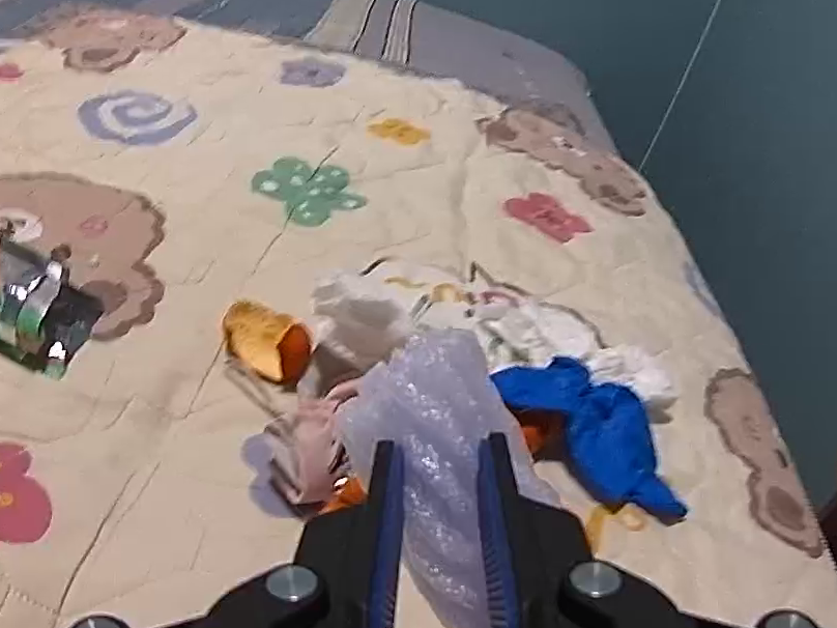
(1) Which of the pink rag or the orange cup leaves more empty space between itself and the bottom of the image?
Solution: the orange cup
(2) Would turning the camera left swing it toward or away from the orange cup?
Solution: toward
